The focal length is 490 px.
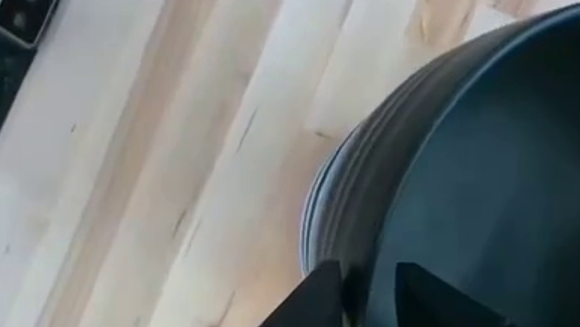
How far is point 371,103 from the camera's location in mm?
355

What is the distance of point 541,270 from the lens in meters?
0.175

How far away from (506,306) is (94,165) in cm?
27.9

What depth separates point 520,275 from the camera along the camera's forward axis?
6.91 inches

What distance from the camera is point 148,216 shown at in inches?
13.52

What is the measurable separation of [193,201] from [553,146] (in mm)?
241

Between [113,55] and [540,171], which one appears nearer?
[540,171]

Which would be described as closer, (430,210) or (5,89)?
(430,210)

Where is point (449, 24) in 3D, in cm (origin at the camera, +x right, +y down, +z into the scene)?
(11.9, -10.3, 36.2)

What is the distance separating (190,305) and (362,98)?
189 mm

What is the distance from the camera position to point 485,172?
0.557 feet

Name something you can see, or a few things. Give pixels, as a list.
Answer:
- top black bowl (374, 252)

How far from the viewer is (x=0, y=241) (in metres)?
0.339

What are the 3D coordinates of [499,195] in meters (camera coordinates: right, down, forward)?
(0.077, 0.012, 0.173)

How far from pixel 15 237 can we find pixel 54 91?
4.00 inches

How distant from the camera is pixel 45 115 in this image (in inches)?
13.70

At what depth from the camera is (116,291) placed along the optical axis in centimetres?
33.8

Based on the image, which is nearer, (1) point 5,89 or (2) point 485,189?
(2) point 485,189
